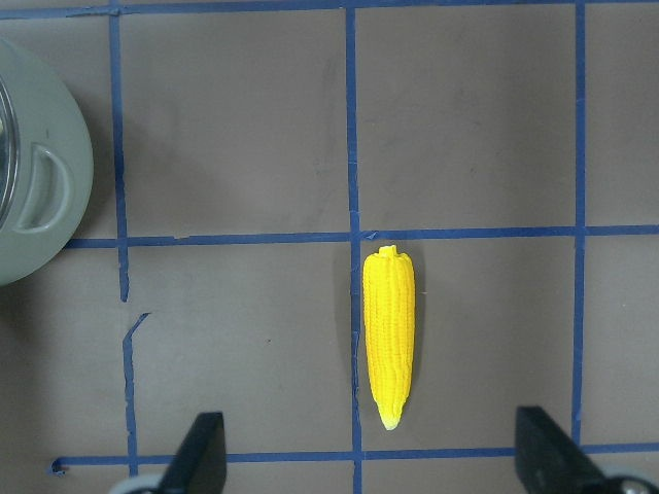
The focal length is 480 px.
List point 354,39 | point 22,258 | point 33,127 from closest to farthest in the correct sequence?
point 33,127
point 22,258
point 354,39

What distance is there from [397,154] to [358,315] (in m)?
0.17

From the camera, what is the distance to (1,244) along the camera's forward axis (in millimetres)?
376

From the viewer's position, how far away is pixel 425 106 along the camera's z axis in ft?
1.61

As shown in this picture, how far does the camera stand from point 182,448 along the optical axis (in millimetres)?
124

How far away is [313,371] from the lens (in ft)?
1.67

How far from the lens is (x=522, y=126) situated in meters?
0.49

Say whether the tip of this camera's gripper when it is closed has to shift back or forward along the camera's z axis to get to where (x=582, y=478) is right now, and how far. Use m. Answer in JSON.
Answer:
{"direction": "back", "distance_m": 0.051}

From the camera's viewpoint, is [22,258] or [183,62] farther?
[183,62]

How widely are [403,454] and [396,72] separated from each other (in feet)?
1.32

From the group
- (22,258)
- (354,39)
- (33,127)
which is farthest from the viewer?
(354,39)

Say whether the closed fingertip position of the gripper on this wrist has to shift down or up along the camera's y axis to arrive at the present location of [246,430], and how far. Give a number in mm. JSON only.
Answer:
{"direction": "down", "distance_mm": 138}

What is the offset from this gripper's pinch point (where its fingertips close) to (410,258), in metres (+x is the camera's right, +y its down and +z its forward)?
(0.071, -0.047, 0.340)

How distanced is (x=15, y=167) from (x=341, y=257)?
0.29 metres

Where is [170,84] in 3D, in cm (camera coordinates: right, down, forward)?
(-16.4, -16.8, 48.8)

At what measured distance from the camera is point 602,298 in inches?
19.84

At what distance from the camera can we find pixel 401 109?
0.49 metres

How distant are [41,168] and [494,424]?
19.56 inches

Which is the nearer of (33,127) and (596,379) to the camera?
(33,127)

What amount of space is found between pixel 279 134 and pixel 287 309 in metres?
0.18

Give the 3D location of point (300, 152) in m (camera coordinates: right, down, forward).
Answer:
(-0.032, -0.099, 0.493)

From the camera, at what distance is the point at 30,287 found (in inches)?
19.77

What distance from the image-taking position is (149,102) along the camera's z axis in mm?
489

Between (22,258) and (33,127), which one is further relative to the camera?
(22,258)

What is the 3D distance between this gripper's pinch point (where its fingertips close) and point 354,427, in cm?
37.8

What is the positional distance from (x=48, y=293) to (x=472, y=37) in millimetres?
513

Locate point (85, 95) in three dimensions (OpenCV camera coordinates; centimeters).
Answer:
(-25.1, -15.7, 48.9)
